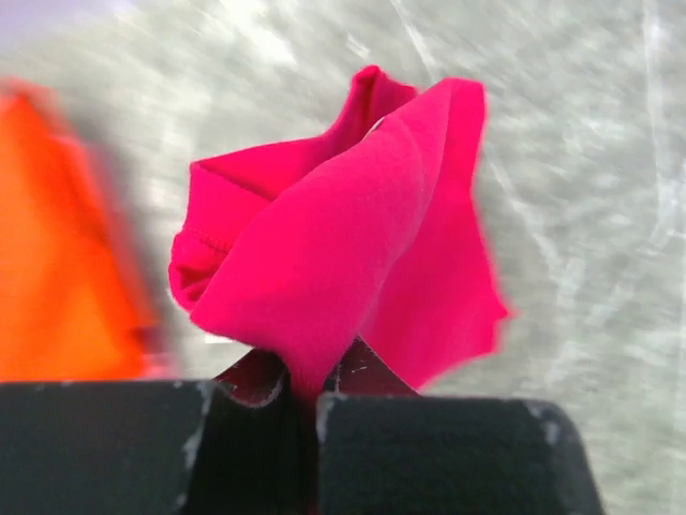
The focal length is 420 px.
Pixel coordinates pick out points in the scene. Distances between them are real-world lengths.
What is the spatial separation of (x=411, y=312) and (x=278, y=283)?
0.217 meters

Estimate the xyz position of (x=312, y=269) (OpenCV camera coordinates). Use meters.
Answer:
(-0.007, 0.002, 0.102)

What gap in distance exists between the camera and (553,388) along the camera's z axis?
0.336 meters

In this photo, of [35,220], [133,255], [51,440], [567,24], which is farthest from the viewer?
[567,24]

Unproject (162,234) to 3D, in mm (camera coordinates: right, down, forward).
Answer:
(-139, -20, 324)

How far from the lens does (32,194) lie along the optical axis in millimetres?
258

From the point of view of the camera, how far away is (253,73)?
1.074 ft

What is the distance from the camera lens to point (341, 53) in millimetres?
330

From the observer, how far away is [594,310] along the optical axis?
33.7cm

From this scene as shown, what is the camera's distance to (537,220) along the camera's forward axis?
1.102 feet

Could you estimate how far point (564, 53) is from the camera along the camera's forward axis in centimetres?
33.7

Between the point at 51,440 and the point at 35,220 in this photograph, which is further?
the point at 35,220

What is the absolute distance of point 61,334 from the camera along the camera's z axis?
0.858 ft

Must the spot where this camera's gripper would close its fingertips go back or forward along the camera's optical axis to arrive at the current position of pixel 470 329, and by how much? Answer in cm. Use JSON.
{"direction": "forward", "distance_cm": 17.2}

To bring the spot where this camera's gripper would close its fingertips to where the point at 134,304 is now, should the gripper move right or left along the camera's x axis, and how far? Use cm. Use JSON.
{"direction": "left", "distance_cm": 13.3}

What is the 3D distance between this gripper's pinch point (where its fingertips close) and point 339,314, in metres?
0.049

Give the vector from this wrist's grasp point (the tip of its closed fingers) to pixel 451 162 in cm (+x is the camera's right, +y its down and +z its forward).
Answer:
(8.9, -9.1, 16.5)

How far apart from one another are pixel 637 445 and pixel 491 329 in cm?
15.8

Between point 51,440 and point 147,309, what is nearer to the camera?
point 51,440

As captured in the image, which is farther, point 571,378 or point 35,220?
point 571,378

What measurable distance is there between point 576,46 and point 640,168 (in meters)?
0.113

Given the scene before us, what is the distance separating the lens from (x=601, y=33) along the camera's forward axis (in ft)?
1.109

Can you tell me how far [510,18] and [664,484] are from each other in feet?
1.306

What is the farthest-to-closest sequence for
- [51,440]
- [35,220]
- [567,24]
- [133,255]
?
1. [567,24]
2. [133,255]
3. [35,220]
4. [51,440]

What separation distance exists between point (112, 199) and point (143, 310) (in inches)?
3.76

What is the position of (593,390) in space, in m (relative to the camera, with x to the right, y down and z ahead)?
(0.205, 0.105, 0.337)

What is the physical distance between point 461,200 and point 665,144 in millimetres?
182
